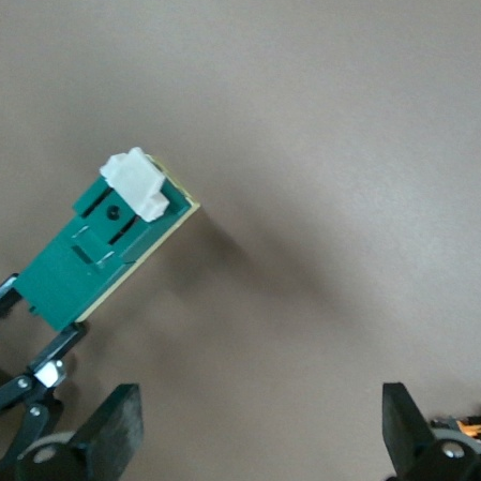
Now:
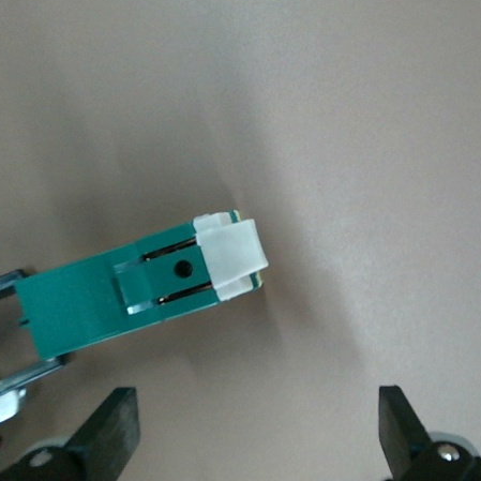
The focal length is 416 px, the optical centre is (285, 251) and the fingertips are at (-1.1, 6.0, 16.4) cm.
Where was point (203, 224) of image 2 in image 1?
[107, 169]
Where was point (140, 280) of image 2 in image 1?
[91, 236]
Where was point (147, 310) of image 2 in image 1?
[108, 258]
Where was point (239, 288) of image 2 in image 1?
[154, 205]
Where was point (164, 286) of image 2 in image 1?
[107, 232]
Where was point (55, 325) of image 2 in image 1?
[54, 301]
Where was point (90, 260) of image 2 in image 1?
[54, 242]
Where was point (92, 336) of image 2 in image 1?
[83, 298]
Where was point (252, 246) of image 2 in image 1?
[145, 167]
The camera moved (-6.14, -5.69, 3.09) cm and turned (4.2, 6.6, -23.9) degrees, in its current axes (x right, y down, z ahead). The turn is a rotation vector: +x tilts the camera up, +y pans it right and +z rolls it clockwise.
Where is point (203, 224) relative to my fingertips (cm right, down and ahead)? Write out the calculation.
Match in image 1: (107, 169)
Lens distortion: small
Corrected for the turn = (107, 169) rotated by (-4.2, -6.6, 23.9) degrees = (98, 119)
Shift in x = 98 - 203 = -105 px
Pixels from centre = 98 - 285 = -187 px
Depth = (focal length * move right - pixels from centre * move ahead) / shift = (416 * (-6.14) - (-187) * 3.09) / (-105) = (-2554.24 - (-577.83)) / (-105) = -1976.41 / (-105) = 18.8 cm
Right of the camera = (x - centre x) * depth / focal length = (203 - 285) * 18.8 / 416 = -3.7 cm
Down from the camera = (y - centre y) * depth / focal length = (224 - 251) * 18.8 / 416 = -1.2 cm
Offset = (right, down, depth) - fingertips = (-3.7, -1.2, 18.8) - (-1.1, 6.0, 16.4) = (-2.6, -7.2, 2.4) cm
Would closing now pinch that exact spot? no
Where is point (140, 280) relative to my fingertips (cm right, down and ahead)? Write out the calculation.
Match in image 1: (91, 236)
Lens distortion: small
Corrected for the turn = (91, 236) rotated by (-4.2, -6.6, 23.9) degrees = (50, 174)
Shift in y = 174 - 280 = -106 px
Pixels from centre = 174 - 251 = -77 px
Depth = (focal length * move down - pixels from centre * move ahead) / shift = (416 * (-5.69) - (-77) * 3.09) / (-106) = (-2367.04 - (-237.93)) / (-106) = -2129.11 / (-106) = 20.1 cm
Right of the camera = (x - centre x) * depth / focal length = (140 - 285) * 20.1 / 416 = -7.0 cm
Down from the camera = (y - centre y) * depth / focal length = (280 - 251) * 20.1 / 416 = 1.4 cm
Offset = (right, down, depth) - fingertips = (-7.0, 1.4, 20.1) - (-1.1, 6.0, 16.4) = (-5.9, -4.6, 3.7) cm
Would closing now pinch that exact spot? no
